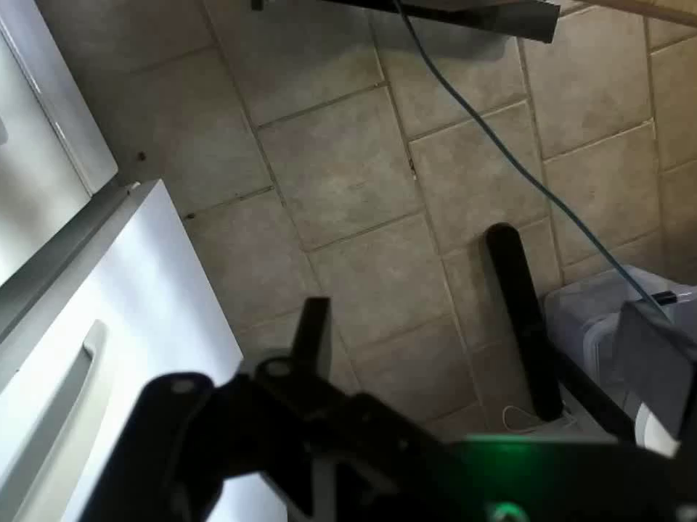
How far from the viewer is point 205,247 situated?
1.230m

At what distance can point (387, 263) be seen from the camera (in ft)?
4.315

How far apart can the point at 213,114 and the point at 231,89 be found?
0.065m

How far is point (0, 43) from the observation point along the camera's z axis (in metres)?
0.797

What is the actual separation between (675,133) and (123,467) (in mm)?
1529

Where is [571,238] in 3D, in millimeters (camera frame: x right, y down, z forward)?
(582, -58, 1369)

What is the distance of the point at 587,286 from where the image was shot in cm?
139.8

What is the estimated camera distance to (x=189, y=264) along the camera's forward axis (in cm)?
110.5

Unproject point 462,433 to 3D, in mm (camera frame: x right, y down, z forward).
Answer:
(342, 521, 1587)

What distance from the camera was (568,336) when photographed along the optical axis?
133.1cm

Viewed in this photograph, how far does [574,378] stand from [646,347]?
1.306 meters

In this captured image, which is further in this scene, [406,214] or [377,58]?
[406,214]

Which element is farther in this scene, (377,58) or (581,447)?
(377,58)

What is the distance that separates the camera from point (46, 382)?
479 millimetres

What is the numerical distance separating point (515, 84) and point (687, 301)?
66.2 cm

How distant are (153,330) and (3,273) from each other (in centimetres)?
22.2

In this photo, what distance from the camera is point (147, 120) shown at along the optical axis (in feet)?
3.610

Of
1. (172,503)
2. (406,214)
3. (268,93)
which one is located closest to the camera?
(172,503)

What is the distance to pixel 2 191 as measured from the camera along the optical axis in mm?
664

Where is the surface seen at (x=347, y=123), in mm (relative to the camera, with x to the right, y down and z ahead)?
(-2, -300, 1163)

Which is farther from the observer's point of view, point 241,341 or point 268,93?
point 241,341

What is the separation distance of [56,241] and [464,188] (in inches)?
33.74

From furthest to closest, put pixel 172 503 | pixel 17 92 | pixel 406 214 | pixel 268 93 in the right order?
1. pixel 406 214
2. pixel 268 93
3. pixel 17 92
4. pixel 172 503
